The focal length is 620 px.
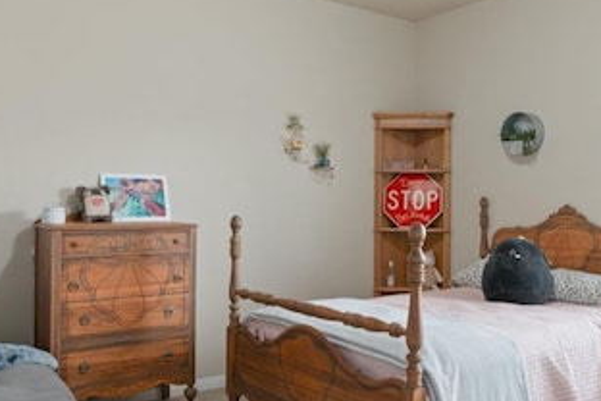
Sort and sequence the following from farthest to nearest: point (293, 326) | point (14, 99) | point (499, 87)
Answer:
point (499, 87) > point (14, 99) > point (293, 326)

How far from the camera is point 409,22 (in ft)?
17.5

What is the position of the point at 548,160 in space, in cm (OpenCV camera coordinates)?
(173, -28, 417)

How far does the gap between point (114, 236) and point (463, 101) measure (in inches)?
111

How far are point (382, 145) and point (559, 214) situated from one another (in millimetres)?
1595

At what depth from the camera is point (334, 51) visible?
4891 millimetres

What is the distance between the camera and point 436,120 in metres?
4.95

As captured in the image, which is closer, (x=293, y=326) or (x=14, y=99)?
(x=293, y=326)

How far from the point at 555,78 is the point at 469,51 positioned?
2.85ft

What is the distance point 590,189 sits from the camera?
3881 mm

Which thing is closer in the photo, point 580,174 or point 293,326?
point 293,326

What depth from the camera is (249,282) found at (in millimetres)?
4483

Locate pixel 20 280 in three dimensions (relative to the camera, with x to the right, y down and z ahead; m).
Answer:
(-1.57, 0.45, 3.76)

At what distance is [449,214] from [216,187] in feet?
6.20

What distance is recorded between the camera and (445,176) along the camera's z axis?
4.97m

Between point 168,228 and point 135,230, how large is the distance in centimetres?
18

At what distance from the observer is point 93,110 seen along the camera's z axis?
13.0 ft

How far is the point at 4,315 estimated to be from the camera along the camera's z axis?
12.2 feet

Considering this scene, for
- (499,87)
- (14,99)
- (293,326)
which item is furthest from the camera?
(499,87)

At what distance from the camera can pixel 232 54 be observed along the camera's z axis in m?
4.45

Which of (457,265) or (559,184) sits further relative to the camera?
(457,265)

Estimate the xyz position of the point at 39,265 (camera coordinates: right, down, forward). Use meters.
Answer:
(-1.43, 0.36, 3.66)

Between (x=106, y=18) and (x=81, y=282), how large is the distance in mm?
1650
